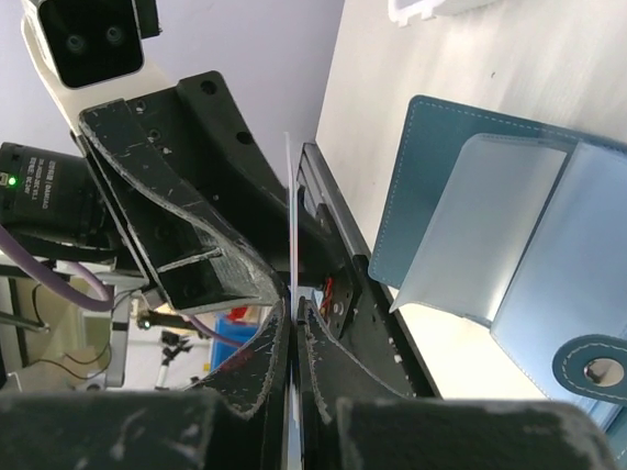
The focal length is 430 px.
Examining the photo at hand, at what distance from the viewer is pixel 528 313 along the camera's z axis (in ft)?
0.622

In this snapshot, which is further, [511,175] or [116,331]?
[116,331]

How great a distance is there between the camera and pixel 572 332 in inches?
6.55

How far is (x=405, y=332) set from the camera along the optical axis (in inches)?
13.08

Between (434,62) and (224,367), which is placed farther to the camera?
(434,62)

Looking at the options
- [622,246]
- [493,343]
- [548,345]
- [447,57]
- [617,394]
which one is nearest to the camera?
[617,394]

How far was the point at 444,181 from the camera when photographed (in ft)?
0.685

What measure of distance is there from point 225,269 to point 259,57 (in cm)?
59.1

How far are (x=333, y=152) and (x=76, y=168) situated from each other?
0.367m

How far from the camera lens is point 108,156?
0.581ft

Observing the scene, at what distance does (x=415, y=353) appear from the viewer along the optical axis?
315mm

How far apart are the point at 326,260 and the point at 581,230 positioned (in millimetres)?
100

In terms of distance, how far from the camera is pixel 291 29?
670 millimetres

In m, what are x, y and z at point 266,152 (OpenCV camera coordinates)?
(-0.083, -0.145, 0.761)

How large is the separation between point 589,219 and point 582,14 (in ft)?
0.313

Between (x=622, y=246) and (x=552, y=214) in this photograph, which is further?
(x=552, y=214)

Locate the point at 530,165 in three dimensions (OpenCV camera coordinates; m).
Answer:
(0.092, -0.030, 0.184)

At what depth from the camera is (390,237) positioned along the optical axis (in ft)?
0.764

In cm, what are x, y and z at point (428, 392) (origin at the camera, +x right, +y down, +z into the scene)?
(7.9, 10.8, 29.1)

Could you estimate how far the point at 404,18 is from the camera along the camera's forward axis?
0.281 meters

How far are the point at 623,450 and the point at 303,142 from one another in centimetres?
67.8

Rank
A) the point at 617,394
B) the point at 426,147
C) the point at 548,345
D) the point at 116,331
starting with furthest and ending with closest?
the point at 116,331 > the point at 426,147 > the point at 548,345 > the point at 617,394

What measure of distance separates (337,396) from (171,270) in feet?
0.468
